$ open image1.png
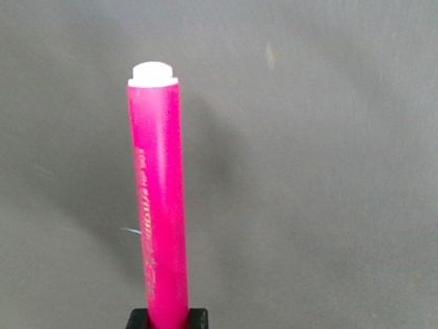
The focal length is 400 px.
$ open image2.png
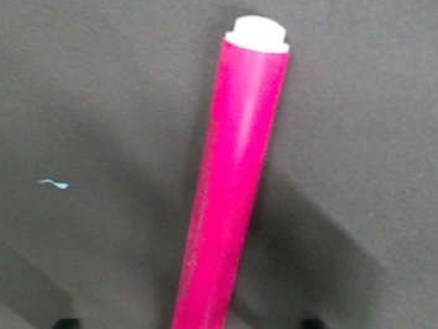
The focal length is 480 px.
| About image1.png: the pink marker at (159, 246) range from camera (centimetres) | 12.4 |
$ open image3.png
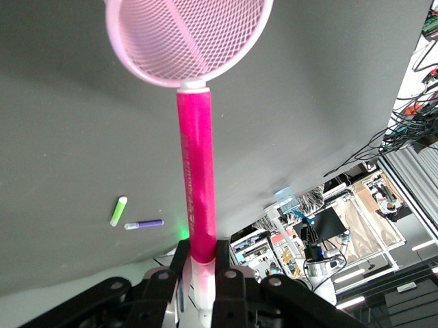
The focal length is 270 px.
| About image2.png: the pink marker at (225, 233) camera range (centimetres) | 12.3 |
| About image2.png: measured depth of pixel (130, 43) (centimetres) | 12.5 |
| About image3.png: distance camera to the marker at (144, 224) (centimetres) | 71.1 |
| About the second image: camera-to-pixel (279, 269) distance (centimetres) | 14.0 |
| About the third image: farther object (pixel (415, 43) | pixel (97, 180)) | pixel (415, 43) |
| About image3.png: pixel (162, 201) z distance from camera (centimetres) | 63.5 |
